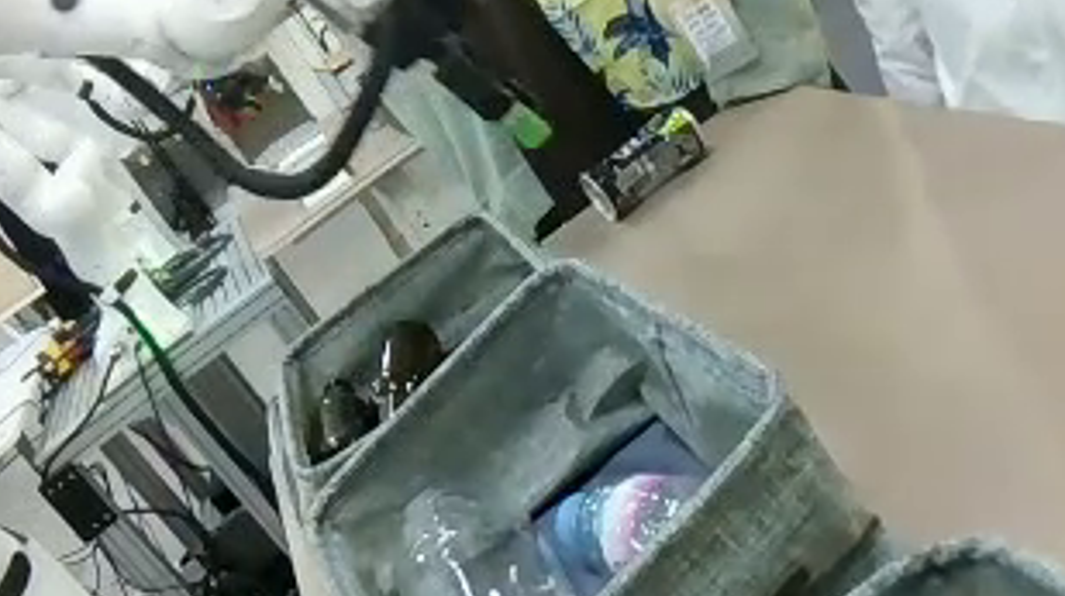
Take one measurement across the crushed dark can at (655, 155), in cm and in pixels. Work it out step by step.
True size ≈ 11.1 cm
Edges: (594, 201), (694, 127)
Apparent size = √((694 − 594)² + (201 − 127)²) = 124 px
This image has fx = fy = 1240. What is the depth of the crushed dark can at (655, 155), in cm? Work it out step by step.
Depth = focal length × true size ÷ apparent size = 1240 × 11.1 ÷ 124 = 111.0 cm
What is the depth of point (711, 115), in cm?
121.3
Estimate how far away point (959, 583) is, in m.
0.40
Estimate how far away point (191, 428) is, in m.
2.24
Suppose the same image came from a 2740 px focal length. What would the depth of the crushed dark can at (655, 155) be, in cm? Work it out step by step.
Depth = focal length × true size ÷ apparent size = 2740 × 11.1 ÷ 124 = 245.3 cm
